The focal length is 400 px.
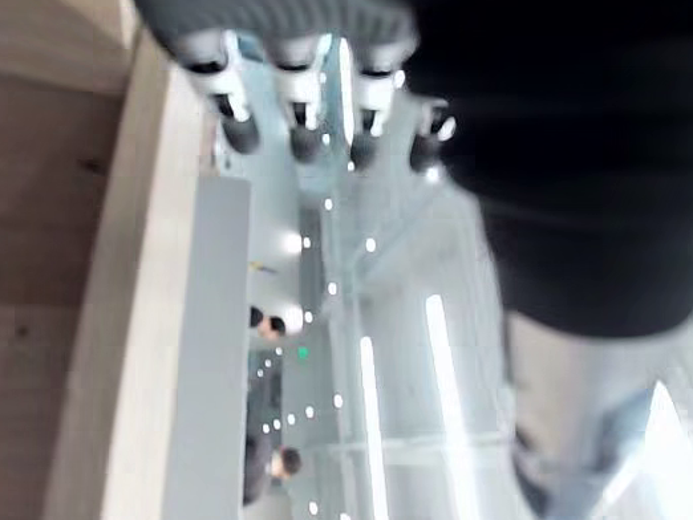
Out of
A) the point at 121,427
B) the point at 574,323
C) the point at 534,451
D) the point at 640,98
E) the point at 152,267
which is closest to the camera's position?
the point at 640,98

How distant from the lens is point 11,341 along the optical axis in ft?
1.256

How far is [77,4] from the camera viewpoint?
0.499 ft

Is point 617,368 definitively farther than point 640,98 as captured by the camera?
Yes

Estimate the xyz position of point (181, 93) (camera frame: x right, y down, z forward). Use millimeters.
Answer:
(-76, -77, 185)

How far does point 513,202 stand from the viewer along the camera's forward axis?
0.195 ft

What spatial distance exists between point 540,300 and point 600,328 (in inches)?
0.42

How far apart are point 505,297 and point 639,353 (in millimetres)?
24

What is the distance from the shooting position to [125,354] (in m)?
0.125

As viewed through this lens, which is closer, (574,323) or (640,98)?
(640,98)

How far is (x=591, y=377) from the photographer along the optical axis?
7.4cm

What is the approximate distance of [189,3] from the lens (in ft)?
0.203

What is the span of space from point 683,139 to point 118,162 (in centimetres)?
16.4

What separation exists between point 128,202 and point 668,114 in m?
0.151

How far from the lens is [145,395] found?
14.7 centimetres

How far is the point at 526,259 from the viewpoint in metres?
0.067

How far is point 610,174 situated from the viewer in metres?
0.051

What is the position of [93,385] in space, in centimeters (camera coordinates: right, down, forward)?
(-7.5, 3.7, 12.2)

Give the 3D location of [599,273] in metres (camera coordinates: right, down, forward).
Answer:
(0.040, 0.002, 0.063)

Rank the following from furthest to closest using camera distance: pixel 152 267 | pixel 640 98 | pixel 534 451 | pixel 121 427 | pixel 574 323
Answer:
1. pixel 152 267
2. pixel 121 427
3. pixel 534 451
4. pixel 574 323
5. pixel 640 98

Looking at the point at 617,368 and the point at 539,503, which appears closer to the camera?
the point at 617,368

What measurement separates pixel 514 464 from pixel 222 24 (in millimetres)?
128
